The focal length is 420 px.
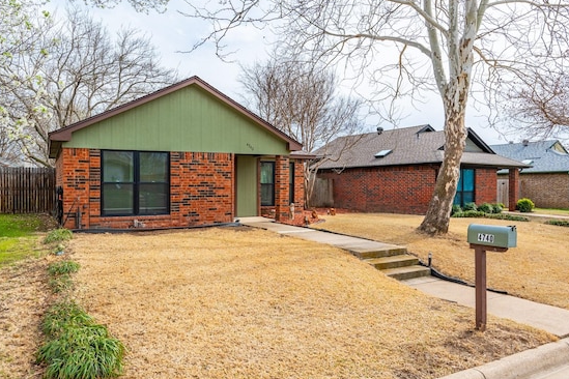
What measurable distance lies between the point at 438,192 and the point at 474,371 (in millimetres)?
7939

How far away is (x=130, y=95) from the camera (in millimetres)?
23909

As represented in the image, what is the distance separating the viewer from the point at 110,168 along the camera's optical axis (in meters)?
11.1

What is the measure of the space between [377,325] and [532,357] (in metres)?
1.47

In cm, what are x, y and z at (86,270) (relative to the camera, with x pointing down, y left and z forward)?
(120, 292, 623)

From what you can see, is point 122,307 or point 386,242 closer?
point 122,307

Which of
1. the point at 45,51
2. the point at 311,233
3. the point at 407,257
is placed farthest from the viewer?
the point at 311,233

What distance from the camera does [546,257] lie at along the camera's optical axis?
29.8 ft

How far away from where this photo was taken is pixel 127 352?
3.67 meters

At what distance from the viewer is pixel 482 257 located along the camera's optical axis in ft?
15.1

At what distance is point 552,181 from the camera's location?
26.2 m

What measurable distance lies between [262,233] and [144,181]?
3605 mm

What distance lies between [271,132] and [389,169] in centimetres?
894

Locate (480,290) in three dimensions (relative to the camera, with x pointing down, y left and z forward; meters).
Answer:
(1.10, -2.13, 4.60)

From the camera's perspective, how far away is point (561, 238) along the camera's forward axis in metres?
12.1

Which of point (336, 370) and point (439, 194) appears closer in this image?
point (336, 370)

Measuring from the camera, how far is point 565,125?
16765 millimetres

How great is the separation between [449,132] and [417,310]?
6.90 m

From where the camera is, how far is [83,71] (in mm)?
21784

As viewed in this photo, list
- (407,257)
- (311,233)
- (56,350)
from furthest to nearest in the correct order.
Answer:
(311,233)
(407,257)
(56,350)

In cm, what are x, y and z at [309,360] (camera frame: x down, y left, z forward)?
(149, -22, 367)

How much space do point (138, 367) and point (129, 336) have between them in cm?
64
